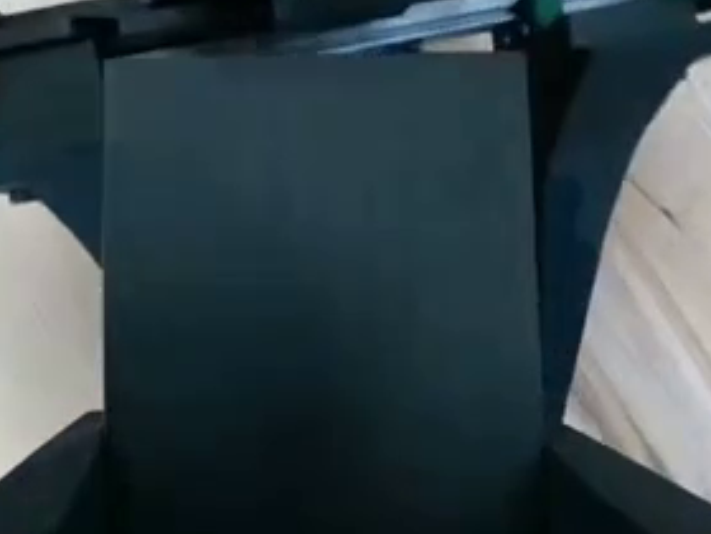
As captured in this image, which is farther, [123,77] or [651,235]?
[651,235]

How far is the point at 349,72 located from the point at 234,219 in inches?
0.86

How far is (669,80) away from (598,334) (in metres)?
0.080

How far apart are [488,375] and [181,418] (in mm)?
35

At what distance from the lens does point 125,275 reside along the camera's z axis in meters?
0.094

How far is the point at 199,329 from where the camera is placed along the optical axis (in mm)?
94

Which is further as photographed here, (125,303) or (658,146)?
(658,146)

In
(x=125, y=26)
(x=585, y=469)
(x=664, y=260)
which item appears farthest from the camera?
(x=664, y=260)

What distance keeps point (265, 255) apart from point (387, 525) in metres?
0.033

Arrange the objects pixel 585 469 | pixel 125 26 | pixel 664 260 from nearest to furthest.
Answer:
pixel 585 469, pixel 125 26, pixel 664 260

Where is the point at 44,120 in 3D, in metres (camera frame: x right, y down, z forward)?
(-0.049, -0.023, 0.127)

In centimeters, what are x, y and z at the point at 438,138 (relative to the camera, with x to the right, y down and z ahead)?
(0.9, -1.5, 10.0)

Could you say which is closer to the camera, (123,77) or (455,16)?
(123,77)

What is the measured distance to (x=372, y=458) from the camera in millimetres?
93

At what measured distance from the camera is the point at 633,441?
203mm

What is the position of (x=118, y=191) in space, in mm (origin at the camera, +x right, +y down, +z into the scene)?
(-28, -9, 96)

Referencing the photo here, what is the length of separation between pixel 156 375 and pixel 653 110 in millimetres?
102

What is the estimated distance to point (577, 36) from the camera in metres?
0.139

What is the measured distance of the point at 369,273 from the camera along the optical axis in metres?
0.097

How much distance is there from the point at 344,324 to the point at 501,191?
0.079 feet

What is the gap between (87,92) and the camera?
0.128 metres

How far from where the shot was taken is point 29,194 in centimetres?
13.5

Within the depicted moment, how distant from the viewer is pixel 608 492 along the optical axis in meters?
0.083
